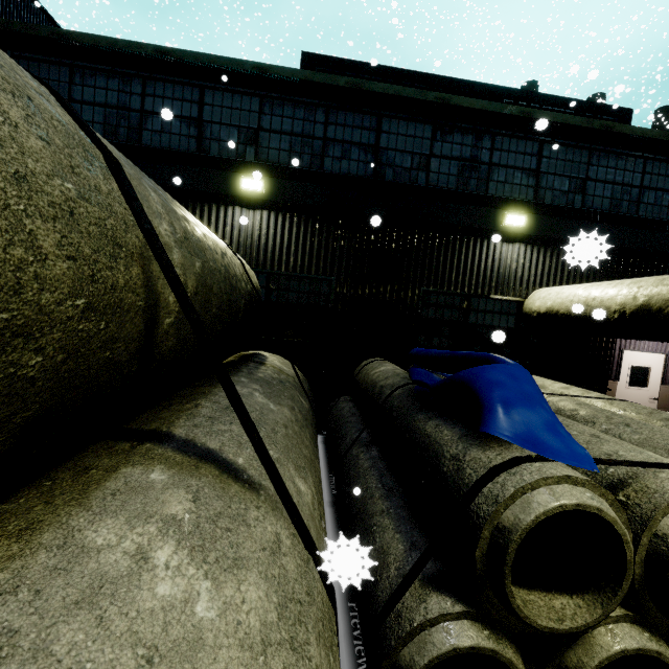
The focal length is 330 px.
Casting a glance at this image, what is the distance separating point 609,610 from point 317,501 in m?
1.92

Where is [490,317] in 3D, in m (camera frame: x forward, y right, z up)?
(8.06, 3.77, 0.42)

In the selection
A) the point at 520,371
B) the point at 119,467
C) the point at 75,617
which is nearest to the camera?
the point at 75,617

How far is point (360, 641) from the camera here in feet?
9.23

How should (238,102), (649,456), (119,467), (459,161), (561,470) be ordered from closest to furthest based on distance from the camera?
1. (119,467)
2. (561,470)
3. (649,456)
4. (238,102)
5. (459,161)

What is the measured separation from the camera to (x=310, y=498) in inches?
86.6

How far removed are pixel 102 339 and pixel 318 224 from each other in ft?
21.8

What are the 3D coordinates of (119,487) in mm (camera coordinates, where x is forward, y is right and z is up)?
(1312, -843, -601)

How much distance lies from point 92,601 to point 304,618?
2.50 feet

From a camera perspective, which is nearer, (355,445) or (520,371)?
(520,371)

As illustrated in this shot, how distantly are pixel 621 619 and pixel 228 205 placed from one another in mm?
8035

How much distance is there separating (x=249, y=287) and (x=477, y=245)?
571 centimetres

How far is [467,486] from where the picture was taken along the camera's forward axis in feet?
7.85

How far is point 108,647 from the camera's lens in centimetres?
76

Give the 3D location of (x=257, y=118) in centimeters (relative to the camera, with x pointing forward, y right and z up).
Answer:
(730, -168, 471)

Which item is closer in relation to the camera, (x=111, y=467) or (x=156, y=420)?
(x=111, y=467)

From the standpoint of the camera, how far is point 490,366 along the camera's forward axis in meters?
3.28

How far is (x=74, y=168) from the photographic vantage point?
1.17 meters

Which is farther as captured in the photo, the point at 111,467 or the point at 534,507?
the point at 534,507

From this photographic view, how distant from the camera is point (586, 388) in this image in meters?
8.19

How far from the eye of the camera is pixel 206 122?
23.7ft

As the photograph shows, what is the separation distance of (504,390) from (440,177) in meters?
6.45

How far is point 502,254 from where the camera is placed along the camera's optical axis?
7.84 m
